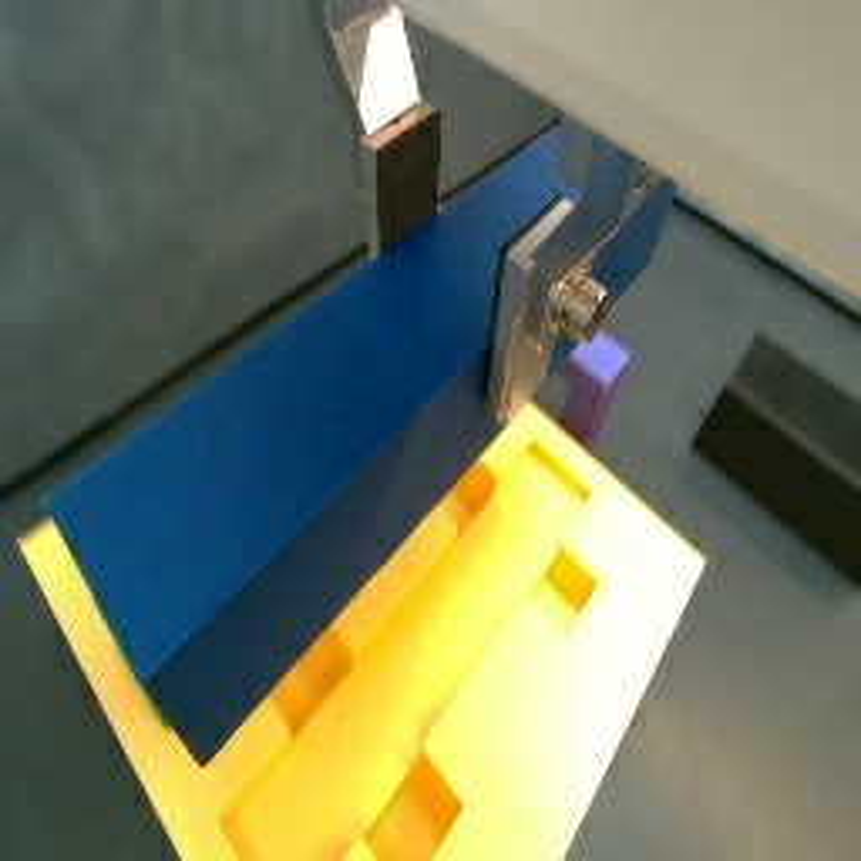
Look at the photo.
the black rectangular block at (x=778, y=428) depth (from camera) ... 32.8 cm.
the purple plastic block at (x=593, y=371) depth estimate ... 30.5 cm.
